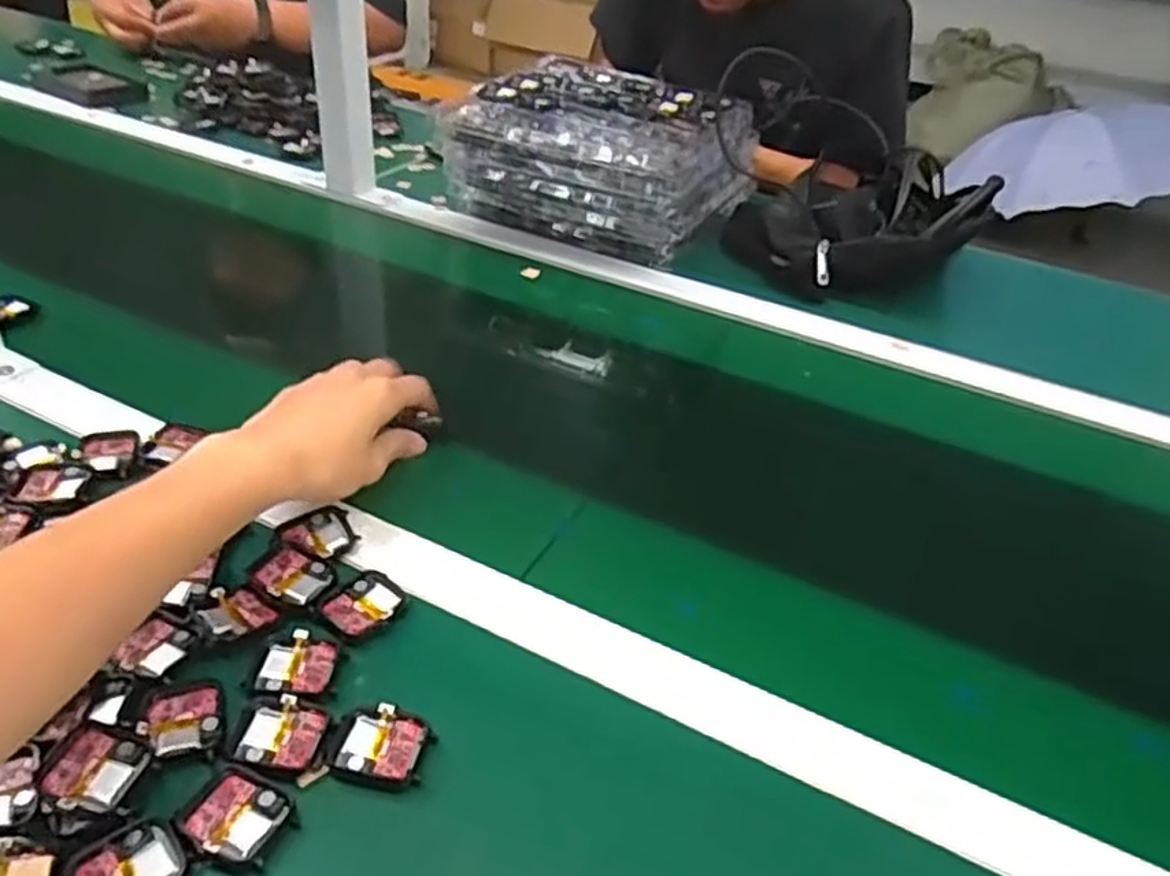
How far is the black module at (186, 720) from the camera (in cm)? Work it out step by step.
Endpoints: (138, 723), (224, 724)
True size ≈ 4.2 cm
Size in the image = sqrt((224 - 138)^2 + (724 - 723)^2) = 86 px
Focal length ≈ 880 px
Depth = focal length * true size / size in the image = 880 * 4.2 / 86 = 43.0 cm
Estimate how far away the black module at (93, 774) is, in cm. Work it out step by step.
Endpoints: (117, 731), (58, 811)
True size ≈ 4.5 cm
Size in the image = sqrt((117 - 58)^2 + (811 - 731)^2) = 99 px
Depth = focal length * true size / size in the image = 880 * 4.5 / 99 = 40.0 cm
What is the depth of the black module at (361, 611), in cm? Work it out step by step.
Endpoints: (332, 631), (394, 583)
True size ≈ 4.4 cm
Size in the image = sqrt((394 - 332)^2 + (631 - 583)^2) = 78 px
Depth = focal length * true size / size in the image = 880 * 4.4 / 78 = 49.6 cm
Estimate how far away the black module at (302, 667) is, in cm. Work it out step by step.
Endpoints: (257, 665), (340, 665)
True size ≈ 4.3 cm
Size in the image = 340 - 257 = 83 px
Depth = focal length * true size / size in the image = 880 * 4.3 / 83 = 45.6 cm
